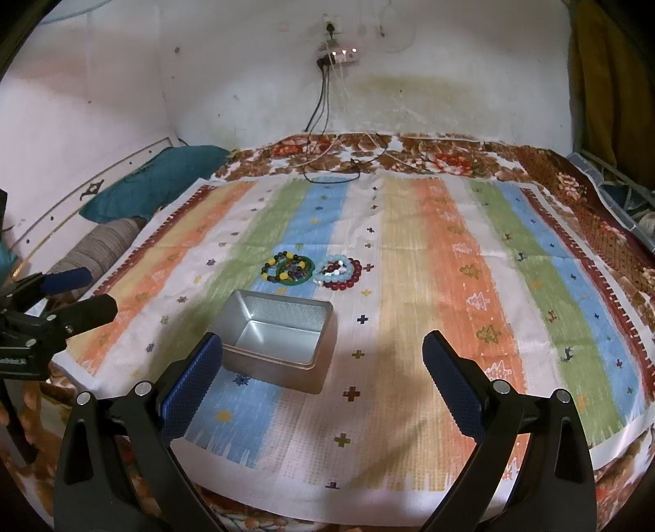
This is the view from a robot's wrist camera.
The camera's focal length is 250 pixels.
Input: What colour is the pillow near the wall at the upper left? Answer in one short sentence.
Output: The pillow is teal.
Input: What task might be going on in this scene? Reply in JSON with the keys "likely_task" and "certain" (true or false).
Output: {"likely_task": "picking up the beaded bracelets and placing them in the metal tin", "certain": false}
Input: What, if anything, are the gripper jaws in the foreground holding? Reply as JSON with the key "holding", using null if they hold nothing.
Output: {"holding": null}
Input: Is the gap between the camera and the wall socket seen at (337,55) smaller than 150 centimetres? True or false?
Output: true
